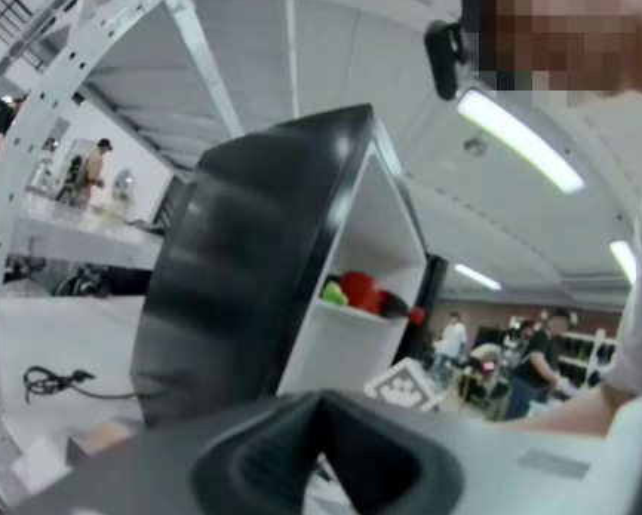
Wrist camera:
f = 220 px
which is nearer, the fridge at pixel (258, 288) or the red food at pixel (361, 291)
The fridge.

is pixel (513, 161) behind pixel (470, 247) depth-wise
Nope.

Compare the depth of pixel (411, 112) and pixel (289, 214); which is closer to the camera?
Pixel (289, 214).

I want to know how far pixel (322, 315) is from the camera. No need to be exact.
22 inches.

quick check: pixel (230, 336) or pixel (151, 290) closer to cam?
Pixel (230, 336).

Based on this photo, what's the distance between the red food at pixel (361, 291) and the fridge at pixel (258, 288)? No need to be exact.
10 inches.

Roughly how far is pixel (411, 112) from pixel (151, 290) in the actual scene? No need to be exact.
93 inches.

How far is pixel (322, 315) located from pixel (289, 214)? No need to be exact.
17 inches.

